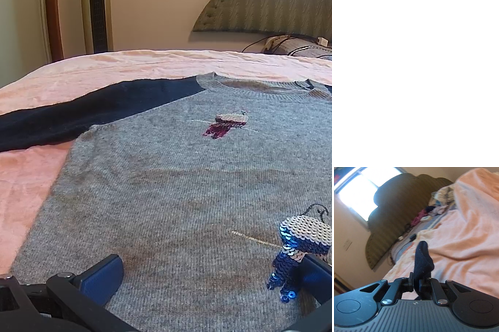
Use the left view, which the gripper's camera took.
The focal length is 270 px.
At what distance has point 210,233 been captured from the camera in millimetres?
155

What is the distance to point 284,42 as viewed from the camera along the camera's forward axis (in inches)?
42.26

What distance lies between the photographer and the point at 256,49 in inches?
49.57

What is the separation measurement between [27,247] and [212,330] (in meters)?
0.13

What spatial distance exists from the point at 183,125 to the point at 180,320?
0.678 ft

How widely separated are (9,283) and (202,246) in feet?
0.34

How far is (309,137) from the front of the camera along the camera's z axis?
0.809 ft

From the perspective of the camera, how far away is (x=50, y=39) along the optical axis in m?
1.30

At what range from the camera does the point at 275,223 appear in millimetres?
156

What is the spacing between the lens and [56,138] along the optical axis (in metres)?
0.28

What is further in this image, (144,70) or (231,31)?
(231,31)

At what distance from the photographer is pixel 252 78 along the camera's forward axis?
435 millimetres

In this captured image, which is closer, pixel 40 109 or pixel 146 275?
pixel 146 275

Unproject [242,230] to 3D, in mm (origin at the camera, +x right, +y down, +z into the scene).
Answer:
(45, 38, 155)

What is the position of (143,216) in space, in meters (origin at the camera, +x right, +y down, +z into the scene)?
(-0.015, 0.032, 0.173)

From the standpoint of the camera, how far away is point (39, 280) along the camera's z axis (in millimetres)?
136

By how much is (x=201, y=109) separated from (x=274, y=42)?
110.1 cm

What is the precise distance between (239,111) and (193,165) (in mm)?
128

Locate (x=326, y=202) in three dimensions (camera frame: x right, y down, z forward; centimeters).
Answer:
(11.2, 2.4, 16.8)

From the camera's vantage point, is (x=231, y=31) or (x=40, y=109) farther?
(x=231, y=31)

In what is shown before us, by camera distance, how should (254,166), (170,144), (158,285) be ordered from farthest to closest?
(170,144)
(254,166)
(158,285)

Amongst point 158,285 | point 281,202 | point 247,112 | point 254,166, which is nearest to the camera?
point 158,285

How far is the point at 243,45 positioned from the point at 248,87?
1.09 metres
